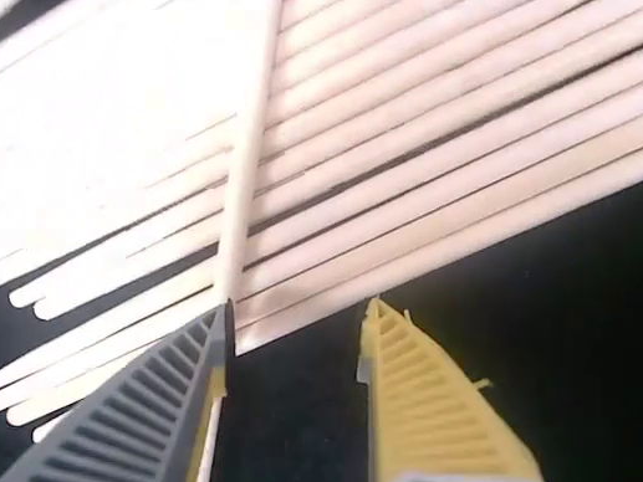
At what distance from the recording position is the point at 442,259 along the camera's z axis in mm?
133

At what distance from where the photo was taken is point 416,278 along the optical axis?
0.135 metres

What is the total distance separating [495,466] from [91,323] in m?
0.111

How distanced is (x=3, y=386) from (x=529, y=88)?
159 millimetres

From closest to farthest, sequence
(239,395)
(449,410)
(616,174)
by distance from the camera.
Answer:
1. (449,410)
2. (616,174)
3. (239,395)

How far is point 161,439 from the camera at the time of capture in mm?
88

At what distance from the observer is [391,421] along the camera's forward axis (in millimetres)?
93

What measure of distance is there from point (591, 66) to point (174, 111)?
96mm

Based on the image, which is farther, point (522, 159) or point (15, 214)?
point (15, 214)

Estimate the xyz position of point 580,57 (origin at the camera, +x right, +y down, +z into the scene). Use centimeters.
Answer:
(5.5, -3.9, 12.4)

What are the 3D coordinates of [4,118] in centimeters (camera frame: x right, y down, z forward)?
(-8.6, -3.3, 15.0)

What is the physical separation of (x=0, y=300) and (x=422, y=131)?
0.408 ft

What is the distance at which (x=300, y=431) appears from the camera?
0.143 metres

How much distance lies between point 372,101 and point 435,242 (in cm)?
3.6

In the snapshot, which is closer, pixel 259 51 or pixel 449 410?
pixel 449 410

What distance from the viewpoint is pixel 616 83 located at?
123mm

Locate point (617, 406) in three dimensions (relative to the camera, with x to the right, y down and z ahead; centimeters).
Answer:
(6.4, 3.6, 12.8)

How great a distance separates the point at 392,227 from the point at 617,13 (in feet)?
0.212

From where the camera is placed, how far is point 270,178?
13.9 cm

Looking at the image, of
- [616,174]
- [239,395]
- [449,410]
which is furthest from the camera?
[239,395]

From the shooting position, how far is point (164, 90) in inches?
5.53

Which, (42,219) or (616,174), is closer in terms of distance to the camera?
(616,174)

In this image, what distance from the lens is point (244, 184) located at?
0.452 feet
